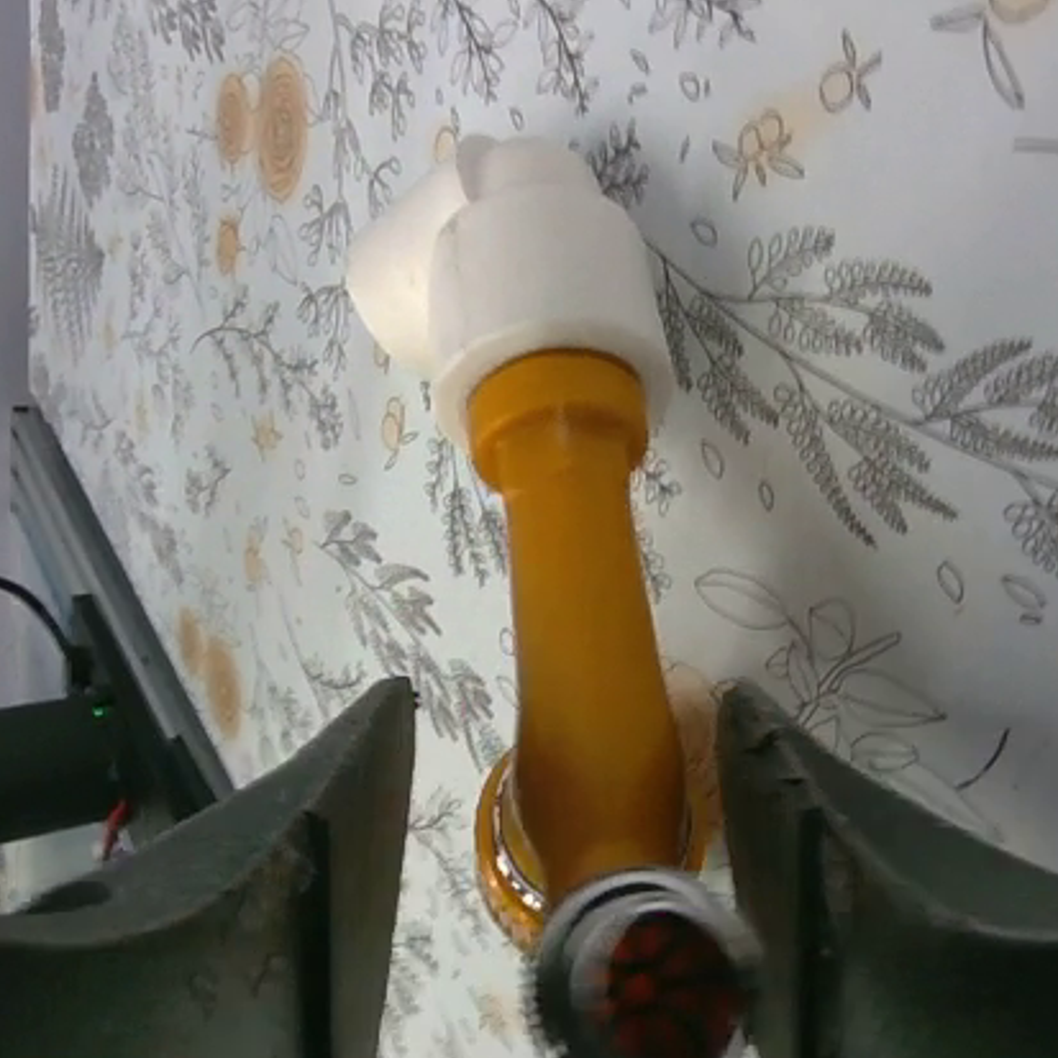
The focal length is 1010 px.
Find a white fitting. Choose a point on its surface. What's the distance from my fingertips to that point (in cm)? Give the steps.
Where the fingertips would meet: pixel (565, 706), depth ≈ 14.9 cm
White fitting: pixel (500, 262), depth ≈ 14.2 cm
Ahead = object depth - fingertip depth = 14.2 - 14.9 = -0.7 cm
Right of the fingertips ≈ -0.9 cm
Down from the fingertips ≈ -6.4 cm
Total distance = sqrt(ahead^2 + right^2 + down^2) = sqrt((-0.7)^2 + (-0.9)^2 + (-6.4)^2) = 6.5 cm
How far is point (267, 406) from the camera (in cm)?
31.8
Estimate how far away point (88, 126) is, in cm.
45.5
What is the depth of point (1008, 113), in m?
0.121
